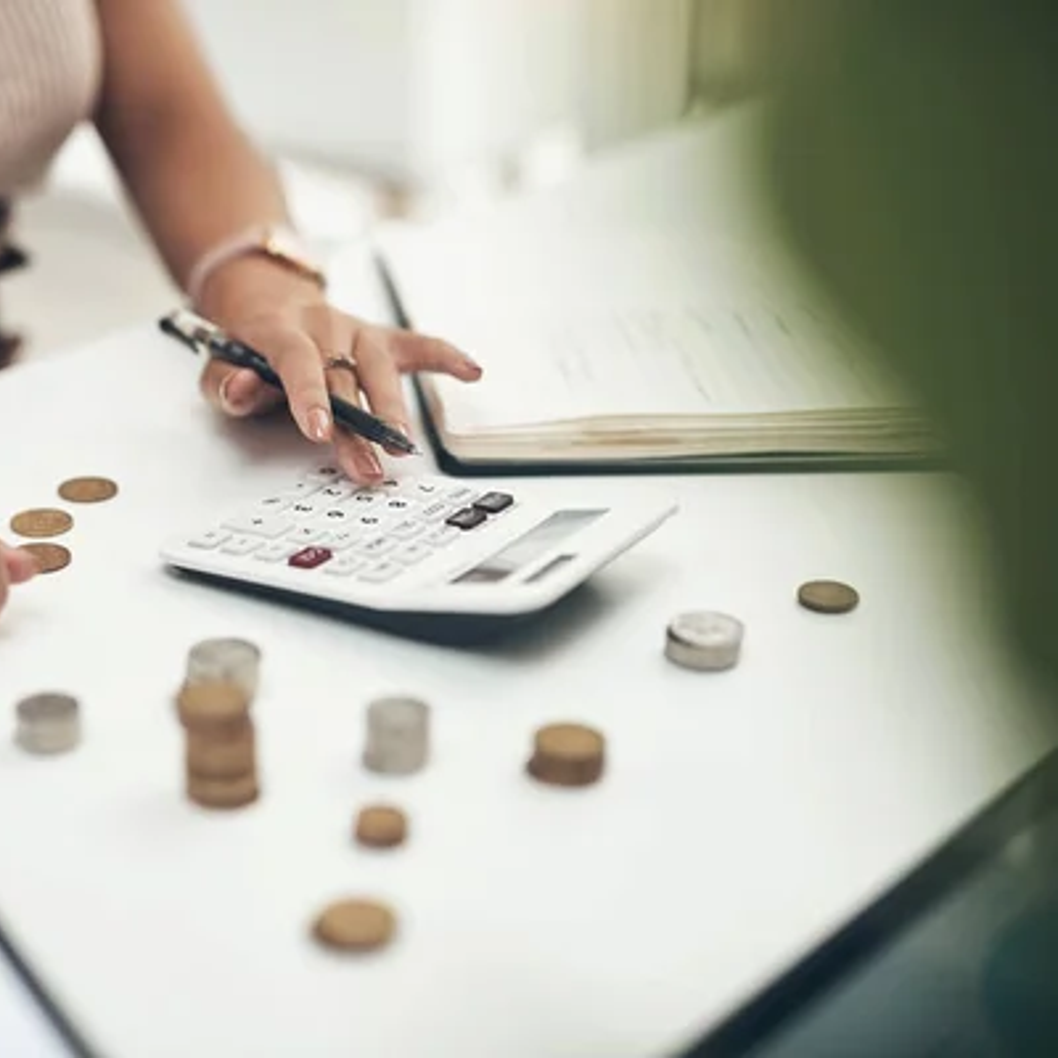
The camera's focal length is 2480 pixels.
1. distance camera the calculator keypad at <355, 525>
88.2 centimetres.
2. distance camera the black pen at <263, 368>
97.8 centimetres.
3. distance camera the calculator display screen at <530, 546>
84.7 centimetres.
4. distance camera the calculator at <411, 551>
85.2 centimetres.
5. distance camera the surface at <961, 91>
44.4 centimetres.
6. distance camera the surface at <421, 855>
72.8 centimetres.
